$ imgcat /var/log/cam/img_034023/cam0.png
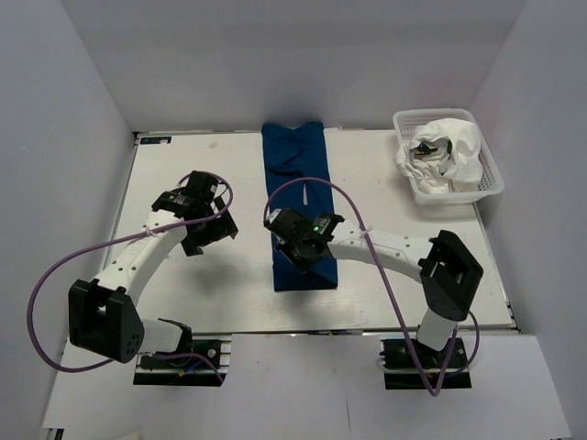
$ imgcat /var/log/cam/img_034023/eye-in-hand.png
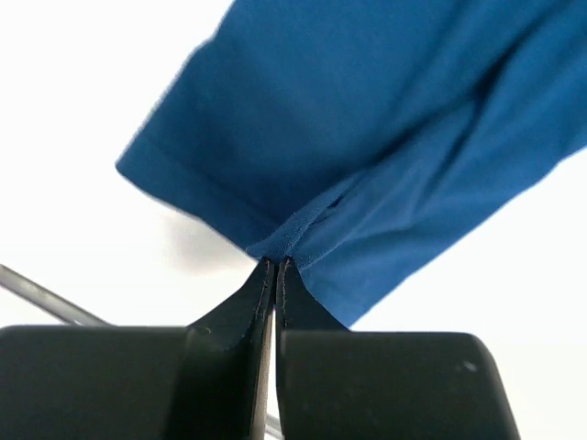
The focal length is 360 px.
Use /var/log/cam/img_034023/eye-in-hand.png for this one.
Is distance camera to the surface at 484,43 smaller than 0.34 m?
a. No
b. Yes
b. Yes
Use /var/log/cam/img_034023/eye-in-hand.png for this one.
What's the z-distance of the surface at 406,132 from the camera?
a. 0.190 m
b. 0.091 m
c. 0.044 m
a. 0.190 m
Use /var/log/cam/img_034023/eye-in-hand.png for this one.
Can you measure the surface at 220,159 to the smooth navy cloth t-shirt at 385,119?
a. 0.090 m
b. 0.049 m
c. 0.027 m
a. 0.090 m
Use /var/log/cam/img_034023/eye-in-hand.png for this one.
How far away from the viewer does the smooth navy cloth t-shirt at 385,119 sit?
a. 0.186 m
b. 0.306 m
a. 0.186 m
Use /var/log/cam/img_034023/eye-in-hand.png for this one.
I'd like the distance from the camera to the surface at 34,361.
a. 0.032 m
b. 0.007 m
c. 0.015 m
a. 0.032 m
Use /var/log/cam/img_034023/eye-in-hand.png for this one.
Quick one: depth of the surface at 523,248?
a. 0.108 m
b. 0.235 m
b. 0.235 m
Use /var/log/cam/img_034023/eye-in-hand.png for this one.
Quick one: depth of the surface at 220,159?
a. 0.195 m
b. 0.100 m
a. 0.195 m
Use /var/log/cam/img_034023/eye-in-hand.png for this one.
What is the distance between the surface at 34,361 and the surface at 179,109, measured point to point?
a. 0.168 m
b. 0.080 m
a. 0.168 m
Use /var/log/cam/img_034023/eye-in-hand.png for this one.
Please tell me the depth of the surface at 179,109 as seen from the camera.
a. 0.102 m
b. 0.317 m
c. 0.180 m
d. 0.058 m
c. 0.180 m
